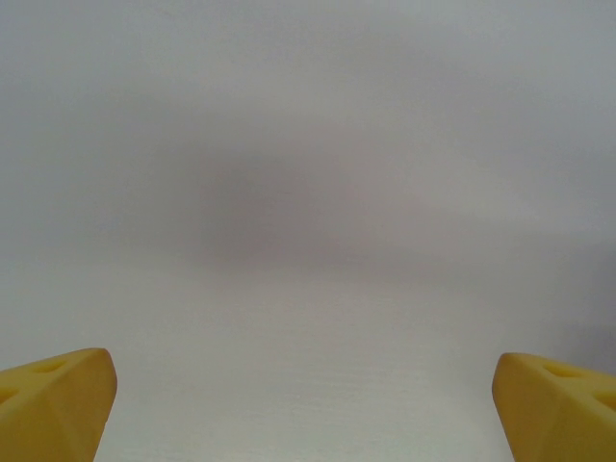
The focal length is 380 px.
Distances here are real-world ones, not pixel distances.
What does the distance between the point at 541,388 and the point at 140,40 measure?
0.262m

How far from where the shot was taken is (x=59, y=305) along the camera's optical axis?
0.193 m

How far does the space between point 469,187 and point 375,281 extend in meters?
0.093

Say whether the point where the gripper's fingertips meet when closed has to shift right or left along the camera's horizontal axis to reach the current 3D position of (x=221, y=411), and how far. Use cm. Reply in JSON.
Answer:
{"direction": "left", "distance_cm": 4.4}

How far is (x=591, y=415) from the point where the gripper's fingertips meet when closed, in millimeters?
55

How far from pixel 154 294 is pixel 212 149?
8.9 cm

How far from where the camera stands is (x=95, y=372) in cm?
8.5

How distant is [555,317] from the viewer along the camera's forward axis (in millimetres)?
242

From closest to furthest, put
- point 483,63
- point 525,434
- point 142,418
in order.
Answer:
point 525,434
point 142,418
point 483,63

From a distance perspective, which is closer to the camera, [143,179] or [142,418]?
[142,418]

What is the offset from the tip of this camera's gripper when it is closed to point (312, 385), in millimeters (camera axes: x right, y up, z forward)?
(2, -49, 110)

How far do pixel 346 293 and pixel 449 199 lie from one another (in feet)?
0.305

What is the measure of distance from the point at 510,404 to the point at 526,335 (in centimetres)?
17.6

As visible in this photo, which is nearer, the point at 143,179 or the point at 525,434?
the point at 525,434

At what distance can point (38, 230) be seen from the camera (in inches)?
7.90

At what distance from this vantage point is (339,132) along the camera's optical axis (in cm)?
24.2

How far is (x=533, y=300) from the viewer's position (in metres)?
0.242

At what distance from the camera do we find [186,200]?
0.713 feet

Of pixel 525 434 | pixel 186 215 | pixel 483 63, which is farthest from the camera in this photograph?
pixel 483 63

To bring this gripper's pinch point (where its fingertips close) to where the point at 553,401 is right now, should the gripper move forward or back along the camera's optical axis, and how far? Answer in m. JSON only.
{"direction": "back", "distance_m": 0.020}

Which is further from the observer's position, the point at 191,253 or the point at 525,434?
the point at 191,253

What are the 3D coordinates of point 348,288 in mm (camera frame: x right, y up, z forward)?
(26, -34, 223)

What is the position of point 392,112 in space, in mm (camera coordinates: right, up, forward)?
(59, 80, 252)

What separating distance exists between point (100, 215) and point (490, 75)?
0.906ft

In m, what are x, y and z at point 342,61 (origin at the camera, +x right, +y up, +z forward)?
(0.025, 0.114, 0.253)

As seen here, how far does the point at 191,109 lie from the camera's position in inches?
8.99

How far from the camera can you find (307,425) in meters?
0.198
